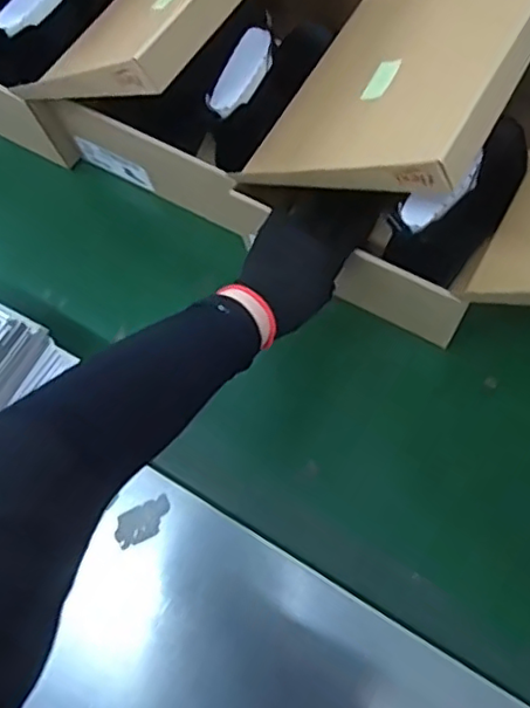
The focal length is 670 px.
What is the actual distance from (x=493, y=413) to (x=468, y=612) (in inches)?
7.70

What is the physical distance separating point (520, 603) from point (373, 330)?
0.991 ft

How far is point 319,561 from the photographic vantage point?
0.711m

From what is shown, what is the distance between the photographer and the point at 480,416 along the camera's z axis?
709mm

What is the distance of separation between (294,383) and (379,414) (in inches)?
3.90

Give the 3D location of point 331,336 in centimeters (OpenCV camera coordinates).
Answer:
(7.4, -2.0, 73.0)

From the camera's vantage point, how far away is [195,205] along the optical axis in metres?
0.880

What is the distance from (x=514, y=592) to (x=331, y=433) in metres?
0.235

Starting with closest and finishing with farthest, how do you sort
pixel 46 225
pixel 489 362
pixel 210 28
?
pixel 210 28, pixel 489 362, pixel 46 225

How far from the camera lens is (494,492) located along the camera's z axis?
0.695 meters

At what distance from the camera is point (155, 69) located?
0.541 metres

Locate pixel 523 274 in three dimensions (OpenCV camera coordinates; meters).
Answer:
(0.217, -0.066, 0.546)

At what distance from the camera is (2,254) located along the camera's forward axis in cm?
82.9

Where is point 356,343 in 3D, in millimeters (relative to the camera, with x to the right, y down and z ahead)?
(100, -12, 729)

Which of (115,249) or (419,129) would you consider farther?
(115,249)

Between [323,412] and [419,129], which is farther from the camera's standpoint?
[323,412]

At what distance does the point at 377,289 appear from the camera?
714 millimetres

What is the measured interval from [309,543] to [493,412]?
9.25 inches

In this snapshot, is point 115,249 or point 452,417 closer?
point 452,417

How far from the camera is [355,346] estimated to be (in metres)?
0.730

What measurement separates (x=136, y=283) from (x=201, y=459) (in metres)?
0.283

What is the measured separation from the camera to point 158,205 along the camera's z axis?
34.49 inches

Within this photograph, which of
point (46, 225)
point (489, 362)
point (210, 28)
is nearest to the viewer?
point (210, 28)
